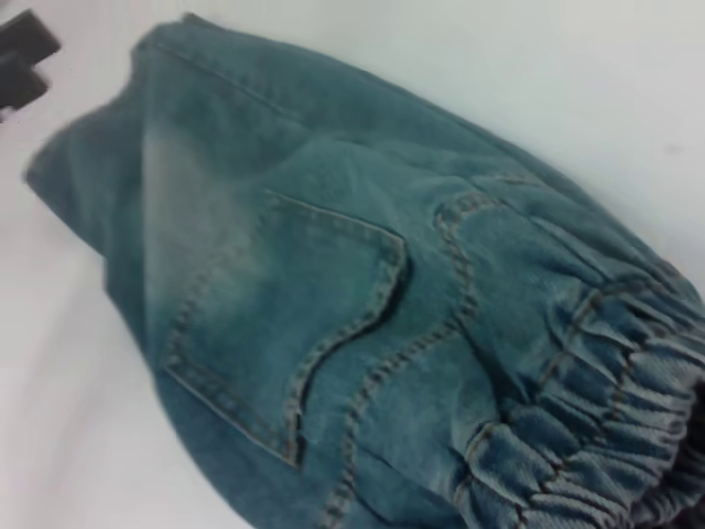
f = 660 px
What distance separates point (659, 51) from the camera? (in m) 0.293
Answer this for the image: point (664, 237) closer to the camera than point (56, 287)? Yes
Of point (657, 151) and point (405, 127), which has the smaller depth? point (657, 151)
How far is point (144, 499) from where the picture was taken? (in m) 0.346
